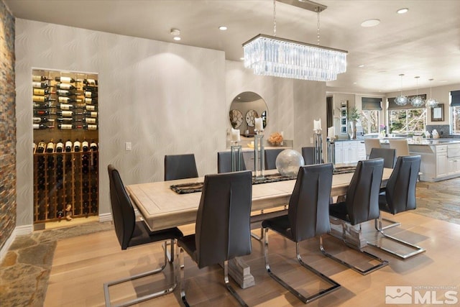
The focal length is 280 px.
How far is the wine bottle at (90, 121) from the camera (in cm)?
433.2
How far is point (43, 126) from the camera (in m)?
4.020
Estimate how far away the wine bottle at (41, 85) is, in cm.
396.9
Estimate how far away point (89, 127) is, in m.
4.340
